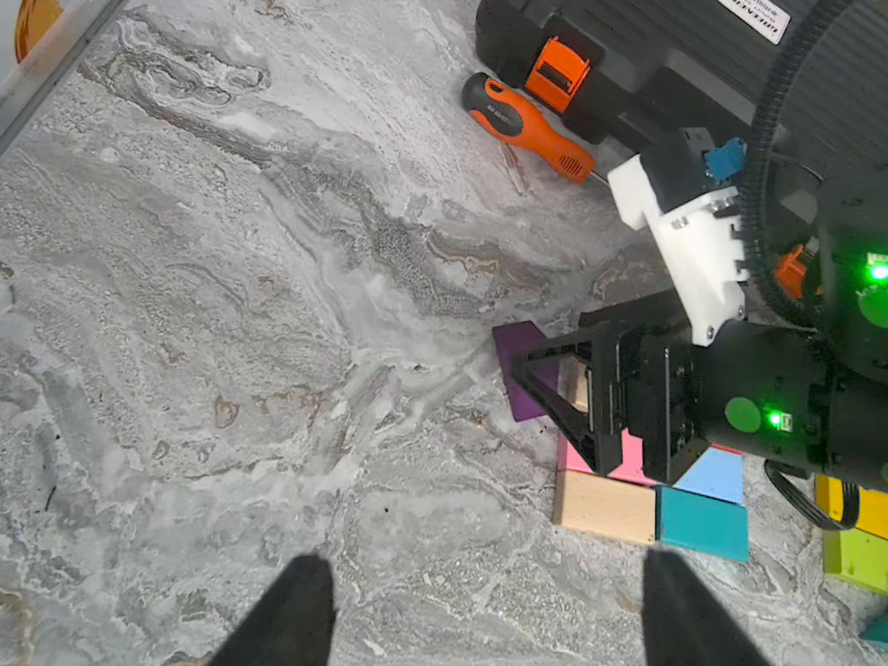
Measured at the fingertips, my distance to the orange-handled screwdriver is 35.7 cm.
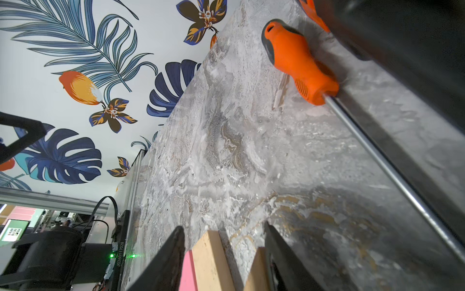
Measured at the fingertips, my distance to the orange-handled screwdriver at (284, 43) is 14.5 cm.
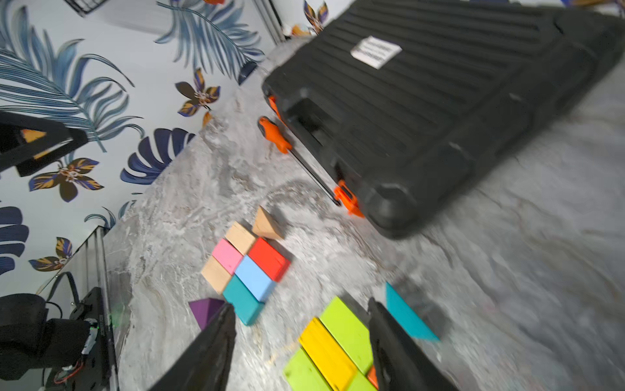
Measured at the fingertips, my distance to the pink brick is 26.2 cm.
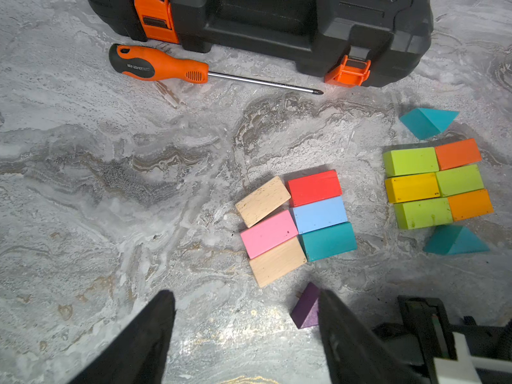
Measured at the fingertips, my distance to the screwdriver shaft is 25.2 cm.
